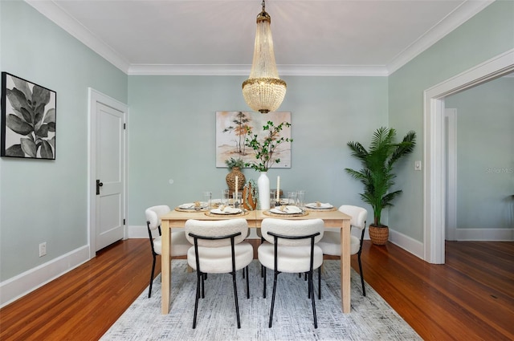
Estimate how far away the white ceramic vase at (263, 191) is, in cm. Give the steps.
Opposite edges: (263, 171), (264, 210)
Actual size ≈ 36.8 cm
Size in the image = √((264 − 263)² + (210 − 171)²) = 39 px
Focal length ≈ 230 px
Distance = focal length × actual size ÷ size in the image = 230 × 36.8 ÷ 39 = 217.0 cm
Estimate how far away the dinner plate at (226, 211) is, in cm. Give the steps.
Opposite edges: (209, 211), (242, 211)
Actual size ≈ 28.3 cm
Size in the image = 242 − 209 = 33 px
Distance = focal length × actual size ÷ size in the image = 230 × 28.3 ÷ 33 = 197.2 cm
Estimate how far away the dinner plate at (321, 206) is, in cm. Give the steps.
Opposite edges: (304, 204), (334, 207)
Actual size ≈ 29.6 cm
Size in the image = √((334 − 304)² + (207 − 204)²) = 30 px
Distance = focal length × actual size ÷ size in the image = 230 × 29.6 ÷ 30 = 226.9 cm
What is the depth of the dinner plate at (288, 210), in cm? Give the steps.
Opposite edges: (269, 210), (302, 210)
Actual size ≈ 29.5 cm
Size in the image = 302 − 269 = 33 px
Distance = focal length × actual size ÷ size in the image = 230 × 29.5 ÷ 33 = 205.6 cm
